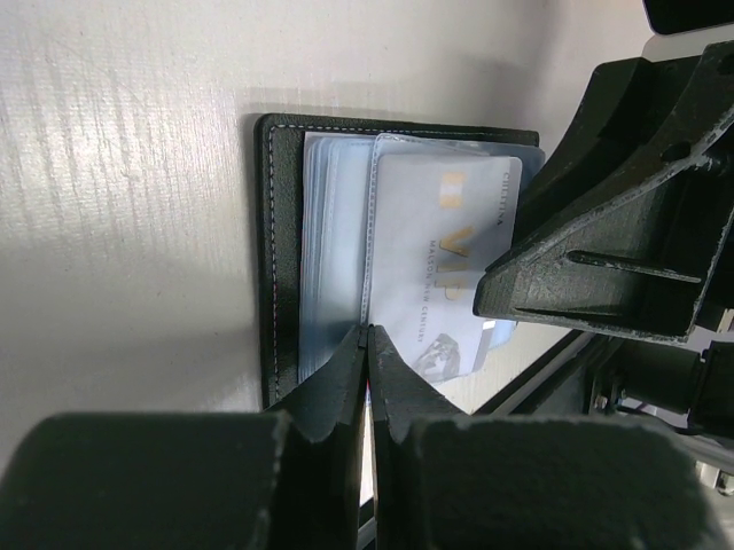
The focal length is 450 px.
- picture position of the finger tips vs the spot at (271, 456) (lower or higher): higher
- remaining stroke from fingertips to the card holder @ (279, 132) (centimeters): 1.9
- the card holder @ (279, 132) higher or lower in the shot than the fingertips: higher
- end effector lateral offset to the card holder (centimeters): 2.1 left
